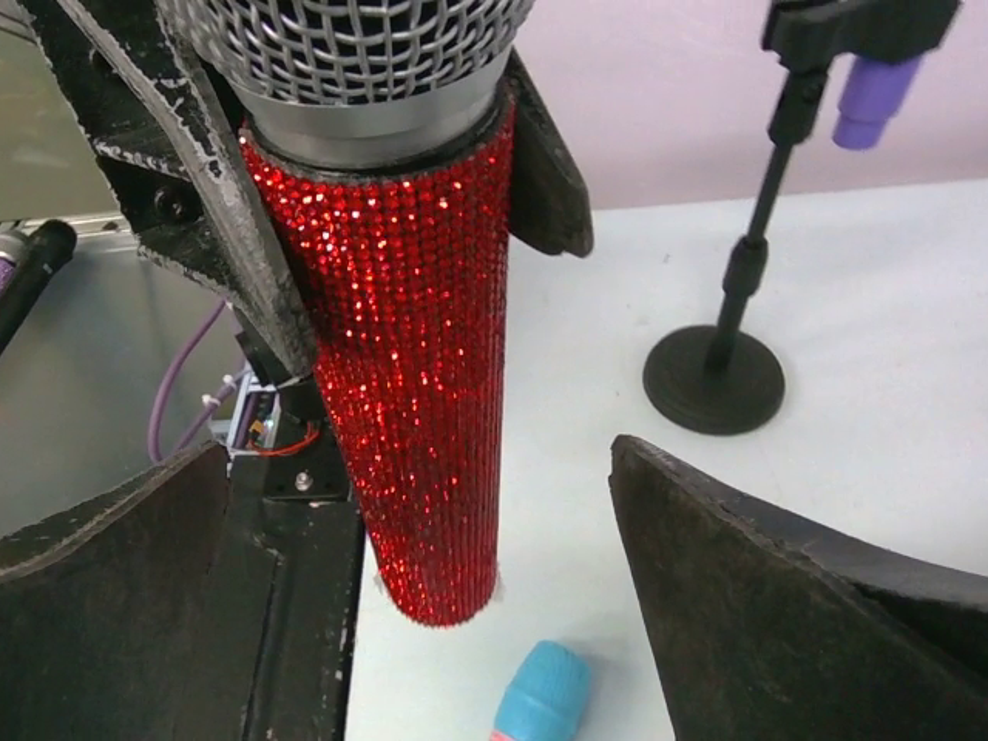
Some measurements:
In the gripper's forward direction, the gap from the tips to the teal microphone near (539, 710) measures 0.9 centimetres.
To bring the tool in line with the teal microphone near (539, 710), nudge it right.
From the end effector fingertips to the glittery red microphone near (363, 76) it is 9.3 centimetres.
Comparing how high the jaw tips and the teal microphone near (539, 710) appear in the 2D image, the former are higher.
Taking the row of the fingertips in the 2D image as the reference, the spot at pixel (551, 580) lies below it.
